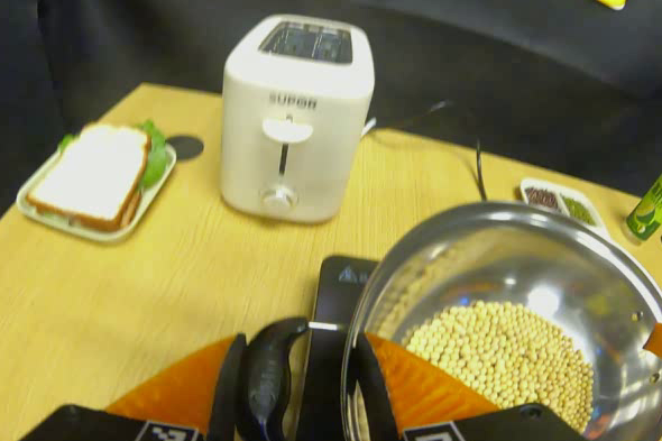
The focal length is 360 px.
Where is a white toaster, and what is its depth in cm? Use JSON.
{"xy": [301, 63], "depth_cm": 24.6}
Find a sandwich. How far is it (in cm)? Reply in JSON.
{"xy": [86, 192], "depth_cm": 25.0}
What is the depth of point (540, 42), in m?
0.46
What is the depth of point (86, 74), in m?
0.53
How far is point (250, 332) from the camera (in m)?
0.23
